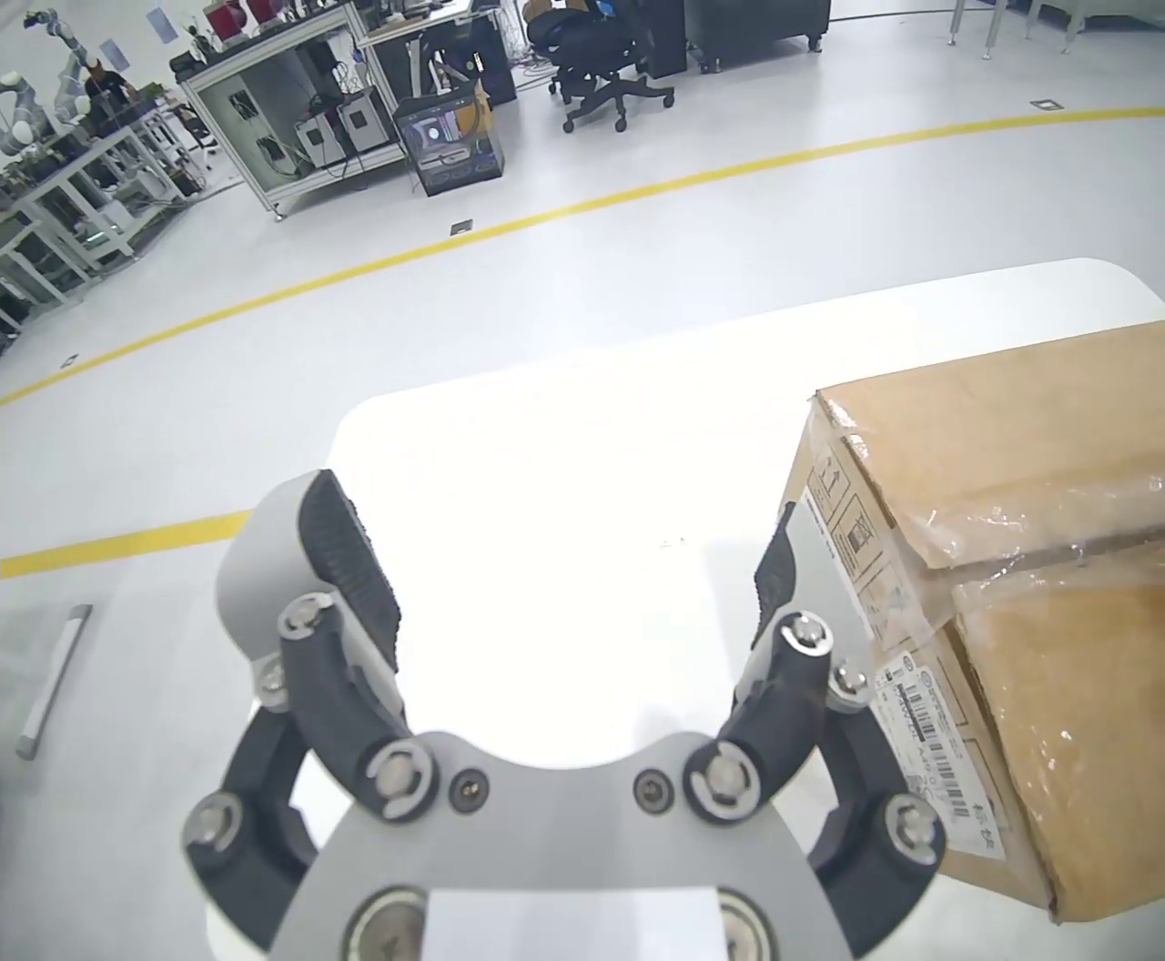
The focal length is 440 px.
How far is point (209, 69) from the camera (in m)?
2.115
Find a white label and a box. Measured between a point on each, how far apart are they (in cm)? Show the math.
White label: at (912, 709), depth ≈ 19.3 cm
Box: at (988, 501), depth ≈ 18.8 cm
Gap in the image plane ≈ 10.3 cm
Depth gap = 19.3 - 18.8 = 0.5 cm
Total distance = √(gap in the image plane² + depth gap²) = √(10.3² + 0.5²) = 10.3 cm
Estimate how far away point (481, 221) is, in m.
2.064
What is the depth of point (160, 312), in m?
2.416
